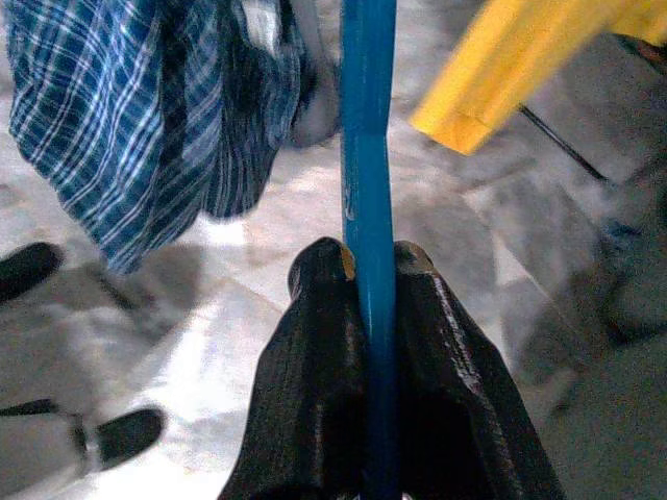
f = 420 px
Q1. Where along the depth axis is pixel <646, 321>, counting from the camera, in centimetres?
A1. 82.8

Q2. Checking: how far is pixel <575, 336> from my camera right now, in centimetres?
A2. 91.9

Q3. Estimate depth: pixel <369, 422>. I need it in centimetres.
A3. 6.3

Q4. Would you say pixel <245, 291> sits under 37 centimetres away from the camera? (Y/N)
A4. N

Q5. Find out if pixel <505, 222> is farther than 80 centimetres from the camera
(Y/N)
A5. Y

